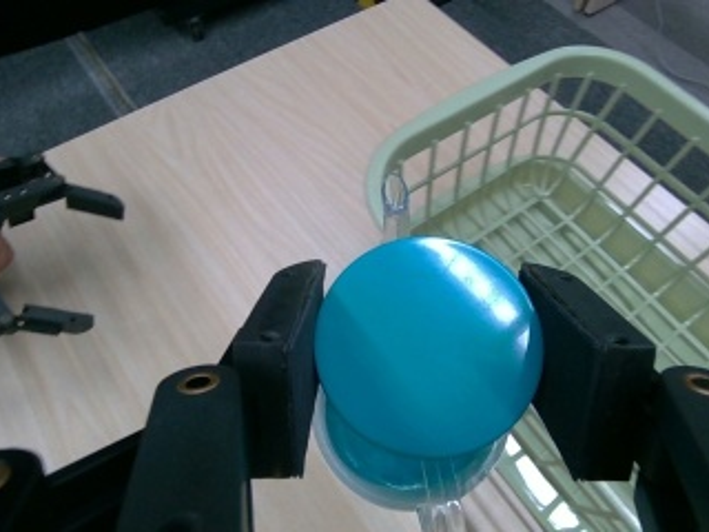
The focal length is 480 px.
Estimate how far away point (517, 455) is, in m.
0.339
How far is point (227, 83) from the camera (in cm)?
50.0
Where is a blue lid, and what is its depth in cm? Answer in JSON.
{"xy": [426, 338], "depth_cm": 7.8}
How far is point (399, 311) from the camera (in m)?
0.079
